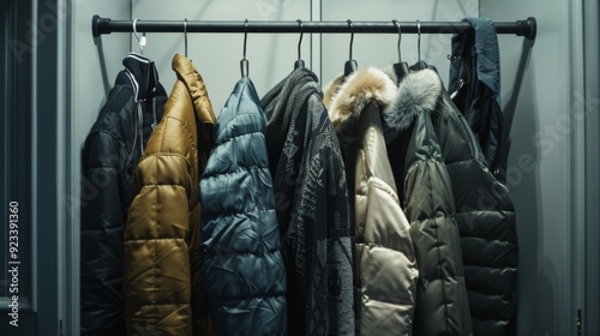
Query: In the actual world, the metal hanging rod at (307, 27) is how far from the collar at (411, 100), in m? No need to be exact.
Result: 0.3 m
Query: How far is pixel (214, 259) from pixel (4, 51), in m? No need to be exact.
Result: 0.7 m
Query: From where this photo was taken, how far away is the collar at (411, 100), in m? No need to be exact.
Result: 1.9 m
Query: Checking: how far is the metal hanging rod at (307, 27) from my camera right now, in m? No need to be exact.
Result: 2.0 m
